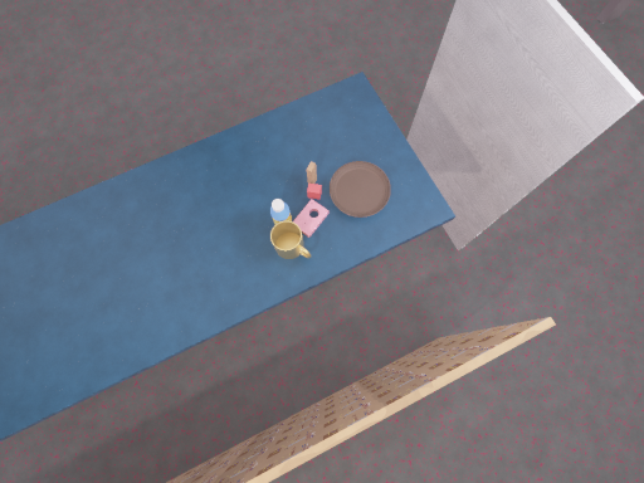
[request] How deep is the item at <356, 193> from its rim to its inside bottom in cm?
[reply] 1.3 centimetres.
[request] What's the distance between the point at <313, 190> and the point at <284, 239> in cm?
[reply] 15.5 centimetres.
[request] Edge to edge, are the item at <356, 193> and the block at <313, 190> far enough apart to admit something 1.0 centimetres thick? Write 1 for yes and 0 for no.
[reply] 1
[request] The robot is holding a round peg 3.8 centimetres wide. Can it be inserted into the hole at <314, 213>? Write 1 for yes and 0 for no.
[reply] 0
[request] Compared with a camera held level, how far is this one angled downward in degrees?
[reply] 73°.
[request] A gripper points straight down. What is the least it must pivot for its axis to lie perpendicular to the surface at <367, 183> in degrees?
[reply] 0°.
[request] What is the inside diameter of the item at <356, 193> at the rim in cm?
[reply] 16.7 centimetres.
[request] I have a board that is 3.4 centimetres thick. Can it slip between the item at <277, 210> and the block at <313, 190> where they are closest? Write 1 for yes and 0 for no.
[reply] 1
